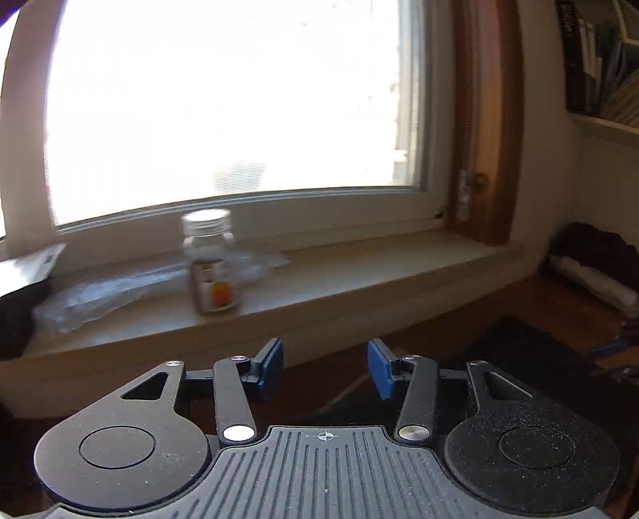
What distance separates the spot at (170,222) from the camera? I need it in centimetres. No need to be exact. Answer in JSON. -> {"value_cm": 30}
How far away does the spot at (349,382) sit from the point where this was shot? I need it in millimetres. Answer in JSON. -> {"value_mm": 323}
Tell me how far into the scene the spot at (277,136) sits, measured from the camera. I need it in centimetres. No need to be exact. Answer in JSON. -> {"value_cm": 36}
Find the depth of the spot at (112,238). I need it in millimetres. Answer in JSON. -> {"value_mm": 267}
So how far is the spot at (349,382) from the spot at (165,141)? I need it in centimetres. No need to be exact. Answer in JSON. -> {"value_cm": 35}
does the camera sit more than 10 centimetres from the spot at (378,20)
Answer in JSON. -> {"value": true}
